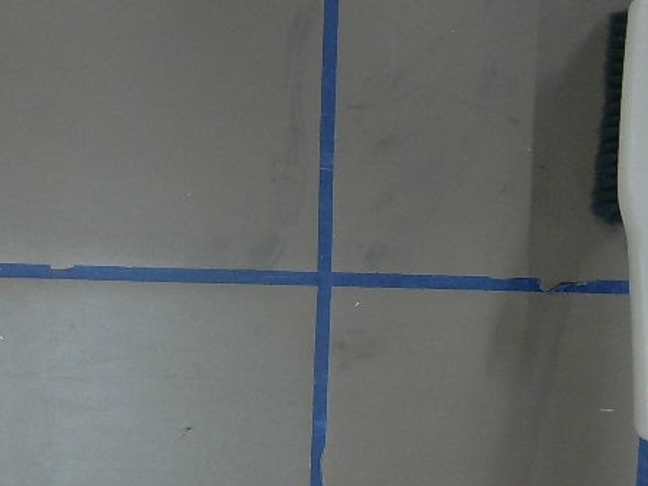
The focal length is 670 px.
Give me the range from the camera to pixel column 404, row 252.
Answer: About 0.471 m.
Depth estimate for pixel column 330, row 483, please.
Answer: About 0.477 m.
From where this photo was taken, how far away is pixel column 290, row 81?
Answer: About 0.468 m.
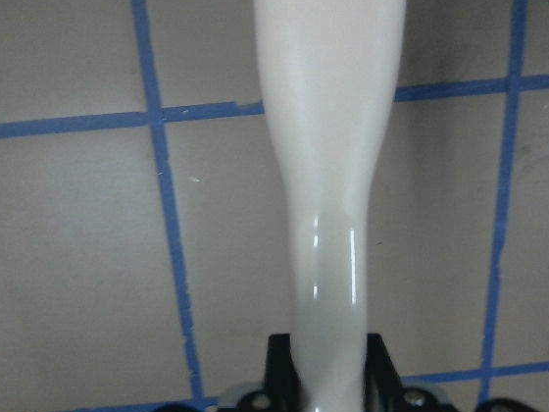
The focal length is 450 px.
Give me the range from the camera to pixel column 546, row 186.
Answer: About 0.328 m.
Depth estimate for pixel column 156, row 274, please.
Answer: About 0.348 m.
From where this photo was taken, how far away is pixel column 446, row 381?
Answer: About 0.386 m.
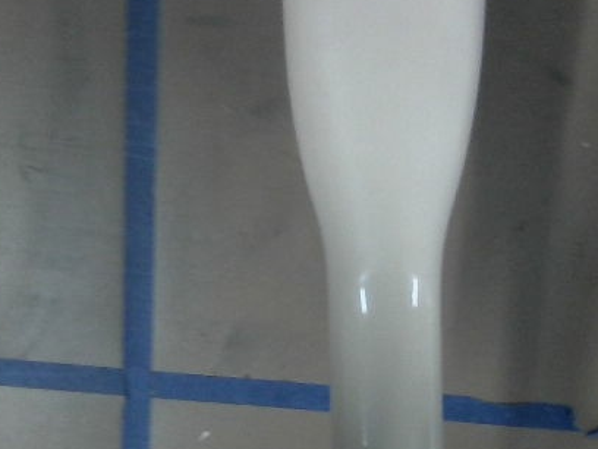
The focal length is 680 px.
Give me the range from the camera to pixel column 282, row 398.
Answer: About 0.234 m.
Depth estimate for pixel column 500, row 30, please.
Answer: About 0.210 m.
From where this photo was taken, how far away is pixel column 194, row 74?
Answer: About 0.215 m.
